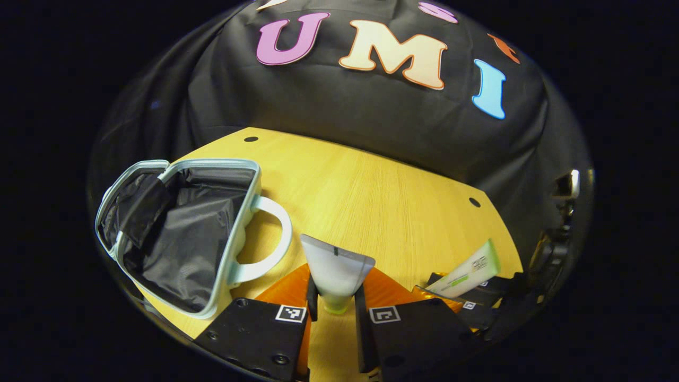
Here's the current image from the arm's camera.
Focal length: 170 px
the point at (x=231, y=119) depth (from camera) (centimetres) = 62.9
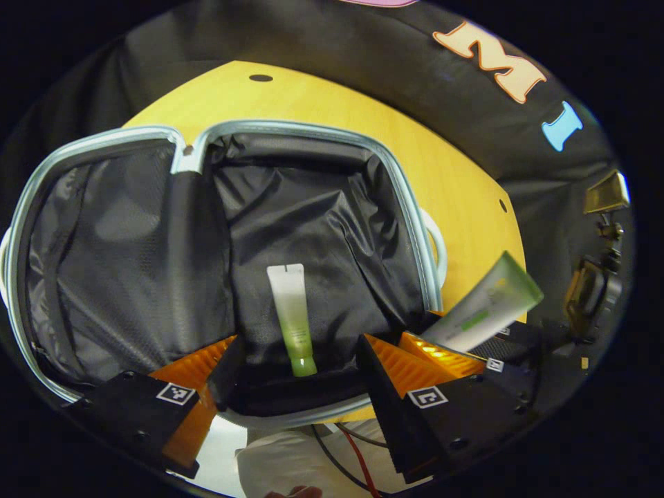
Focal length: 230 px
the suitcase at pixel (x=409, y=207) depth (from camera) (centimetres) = 23.9
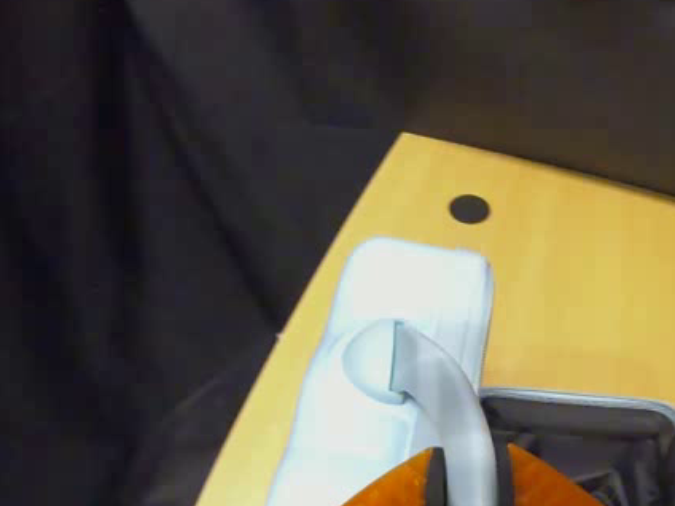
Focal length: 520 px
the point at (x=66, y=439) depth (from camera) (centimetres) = 71.2
